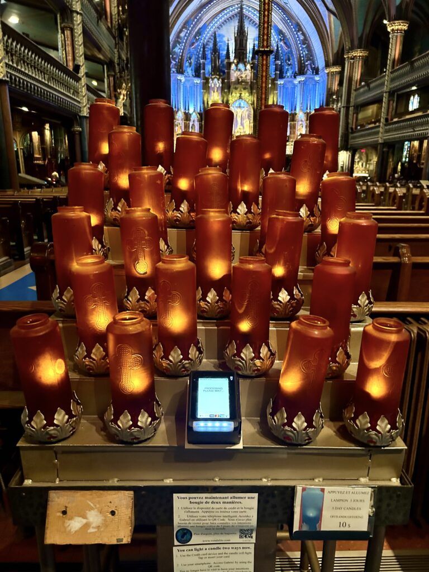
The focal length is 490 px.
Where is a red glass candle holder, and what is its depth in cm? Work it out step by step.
Location: (44, 379)
Opposite edges: (31, 314), (56, 439)
Size in the image = √((56 − 31)² + (439 − 314)²) = 127 px
True size ≈ 21.2 cm
Depth = focal length × true size ÷ size in the image = 490 × 21.2 ÷ 127 = 81.8 cm
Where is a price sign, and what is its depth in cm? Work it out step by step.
Location: (332, 510)
Opposite edges: (294, 514), (371, 506)
Size in the image = √((371 − 294)² + (514 − 506)²) = 77 px
True size ≈ 13.2 cm
Depth = focal length × true size ÷ size in the image = 490 × 13.2 ÷ 77 = 84.0 cm
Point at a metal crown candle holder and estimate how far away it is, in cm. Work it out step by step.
Location: (371, 432)
Opposite edges: (343, 420), (400, 435)
Size in the image = √((400 − 343)² + (435 − 420)²) = 59 px
True size ≈ 10.0 cm
Depth = focal length × true size ÷ size in the image = 490 × 10.0 ÷ 59 = 83.1 cm
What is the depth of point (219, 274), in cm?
97.6
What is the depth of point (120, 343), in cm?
78.4
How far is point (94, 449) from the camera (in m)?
0.833
